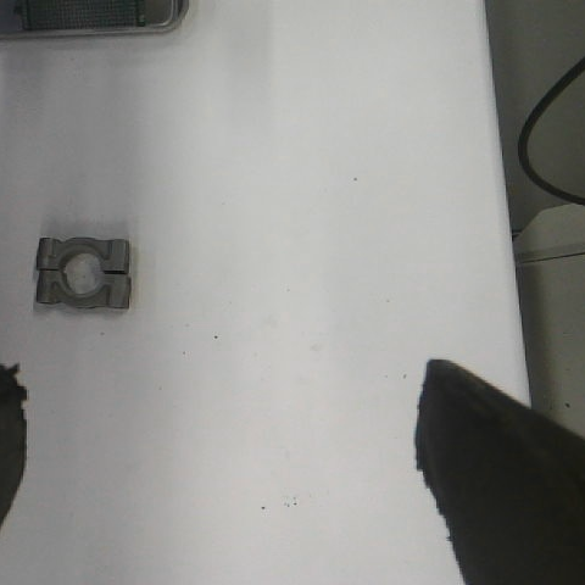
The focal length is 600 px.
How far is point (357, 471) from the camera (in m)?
0.314
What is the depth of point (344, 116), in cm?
35.5
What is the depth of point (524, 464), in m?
0.078
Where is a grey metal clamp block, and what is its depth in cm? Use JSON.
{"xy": [112, 252], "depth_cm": 33.7}
